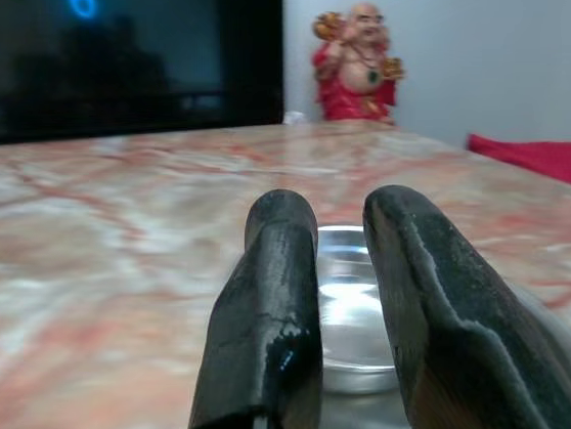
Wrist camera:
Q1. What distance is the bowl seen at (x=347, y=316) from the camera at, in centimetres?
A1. 27.2cm

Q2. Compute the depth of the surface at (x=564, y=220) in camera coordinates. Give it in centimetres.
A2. 44.6cm

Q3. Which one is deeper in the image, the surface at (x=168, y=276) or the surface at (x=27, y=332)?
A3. The surface at (x=168, y=276)

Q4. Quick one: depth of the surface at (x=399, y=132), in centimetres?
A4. 88.3cm

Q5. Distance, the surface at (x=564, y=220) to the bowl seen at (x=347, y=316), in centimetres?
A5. 32.3cm

